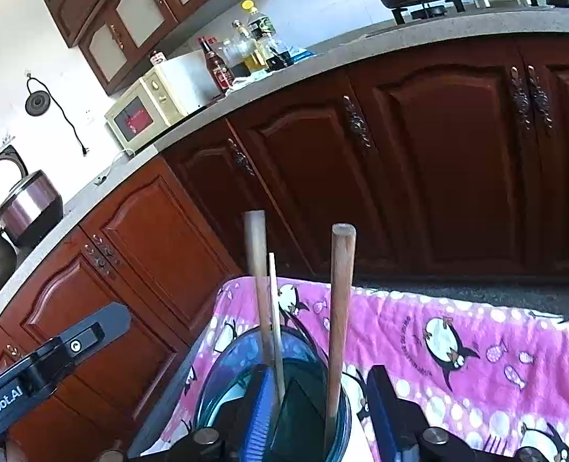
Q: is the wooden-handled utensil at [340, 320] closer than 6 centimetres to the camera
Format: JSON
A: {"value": false}
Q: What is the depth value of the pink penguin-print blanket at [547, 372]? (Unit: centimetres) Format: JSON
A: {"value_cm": 17.1}
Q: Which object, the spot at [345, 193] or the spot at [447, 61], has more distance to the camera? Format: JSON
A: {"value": "spot at [345, 193]"}
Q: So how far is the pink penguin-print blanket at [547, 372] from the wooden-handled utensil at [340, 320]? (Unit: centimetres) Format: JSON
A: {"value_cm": 19.9}
